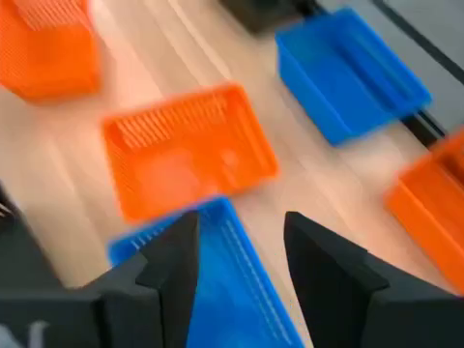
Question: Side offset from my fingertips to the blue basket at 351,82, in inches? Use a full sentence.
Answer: The side offset from the fingertips to the blue basket at 351,82 works out to 6.7 in to the right.

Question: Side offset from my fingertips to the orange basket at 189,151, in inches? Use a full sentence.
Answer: The side offset from the fingertips to the orange basket at 189,151 works out to 1.4 in to the left.

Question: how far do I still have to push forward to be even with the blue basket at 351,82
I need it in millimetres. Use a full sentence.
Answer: The approach-axis offset between the TCP and the blue basket at 351,82 is 324 mm.

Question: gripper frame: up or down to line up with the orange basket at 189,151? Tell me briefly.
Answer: Move the gripper down.

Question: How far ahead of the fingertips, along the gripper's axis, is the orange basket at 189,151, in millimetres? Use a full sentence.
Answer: The remaining forward travel before the fingers are even with the orange basket at 189,151 is 250 mm.

